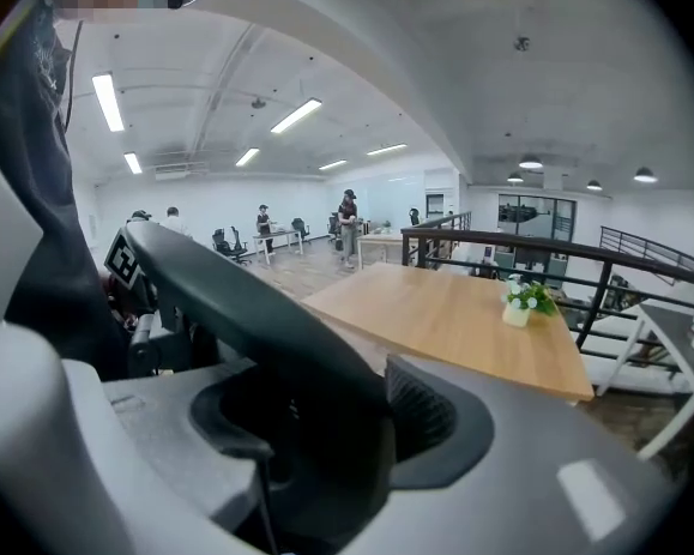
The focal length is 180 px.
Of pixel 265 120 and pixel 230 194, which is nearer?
pixel 265 120

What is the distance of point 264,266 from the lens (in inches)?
165.03

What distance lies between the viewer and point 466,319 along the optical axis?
2.432 ft

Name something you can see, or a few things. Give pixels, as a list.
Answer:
- little potted plant (527, 305)
- dark railing (518, 253)

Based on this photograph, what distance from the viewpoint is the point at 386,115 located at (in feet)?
10.497

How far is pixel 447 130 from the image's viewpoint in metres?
1.805

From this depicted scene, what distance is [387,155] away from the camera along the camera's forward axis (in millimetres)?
4709

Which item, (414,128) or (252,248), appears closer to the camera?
(414,128)

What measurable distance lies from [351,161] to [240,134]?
336.4 centimetres

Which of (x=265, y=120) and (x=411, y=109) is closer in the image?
(x=411, y=109)

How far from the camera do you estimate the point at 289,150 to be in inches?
183.62

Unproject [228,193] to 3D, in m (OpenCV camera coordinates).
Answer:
(-3.480, -2.427, 4.417)

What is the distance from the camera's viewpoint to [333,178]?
5.571 metres

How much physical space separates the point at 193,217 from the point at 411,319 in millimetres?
5816

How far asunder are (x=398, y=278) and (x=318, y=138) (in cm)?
492.6

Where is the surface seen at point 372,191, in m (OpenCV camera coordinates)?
(0.800, -2.705, 5.300)

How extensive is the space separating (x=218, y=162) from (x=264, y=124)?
1828 millimetres

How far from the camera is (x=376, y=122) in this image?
3.512 metres
